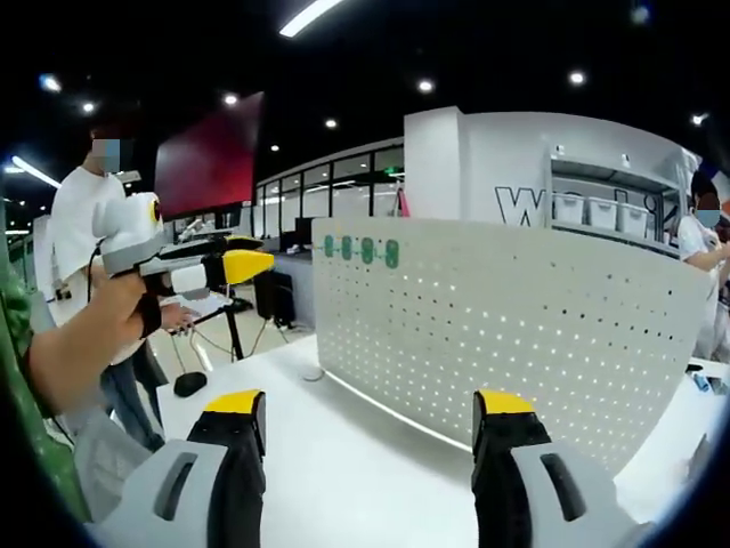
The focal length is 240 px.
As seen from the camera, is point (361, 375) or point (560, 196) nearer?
point (361, 375)

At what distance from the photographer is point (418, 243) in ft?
1.105

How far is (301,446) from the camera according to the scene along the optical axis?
0.339m

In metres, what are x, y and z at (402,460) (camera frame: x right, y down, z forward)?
(0.055, 0.296, 0.318)

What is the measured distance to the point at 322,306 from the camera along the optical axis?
0.526 metres

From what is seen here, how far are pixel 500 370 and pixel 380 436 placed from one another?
0.246 meters

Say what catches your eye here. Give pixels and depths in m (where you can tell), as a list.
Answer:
- white shirt (84, 206)
- white table (366, 456): 0.330 m
- small round disc (310, 372): 0.569 m
- white perforated mounting plate (513, 341): 0.261 m

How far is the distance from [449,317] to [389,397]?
221mm

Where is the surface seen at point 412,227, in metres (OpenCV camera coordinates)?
(0.062, -0.078, 0.337)

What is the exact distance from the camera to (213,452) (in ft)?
0.168

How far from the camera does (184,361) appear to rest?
1.738 m

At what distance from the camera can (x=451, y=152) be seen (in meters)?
2.262

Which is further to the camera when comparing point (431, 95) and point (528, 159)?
point (431, 95)

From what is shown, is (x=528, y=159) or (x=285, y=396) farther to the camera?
(x=528, y=159)

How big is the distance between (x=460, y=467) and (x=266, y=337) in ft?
8.019

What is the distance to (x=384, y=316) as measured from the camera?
405mm

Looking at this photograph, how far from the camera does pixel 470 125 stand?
7.430ft

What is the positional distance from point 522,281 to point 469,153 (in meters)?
2.795
